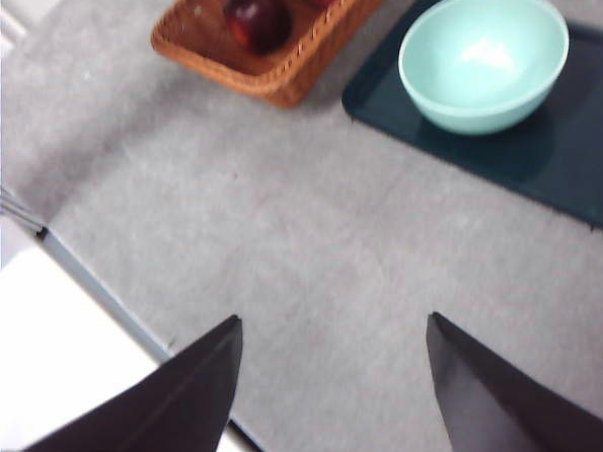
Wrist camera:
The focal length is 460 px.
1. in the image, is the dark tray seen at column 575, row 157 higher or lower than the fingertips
Higher.
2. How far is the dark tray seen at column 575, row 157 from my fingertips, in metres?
0.292 m.
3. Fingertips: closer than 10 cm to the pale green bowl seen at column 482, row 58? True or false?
False.
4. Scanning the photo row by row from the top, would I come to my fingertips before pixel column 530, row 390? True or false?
True.
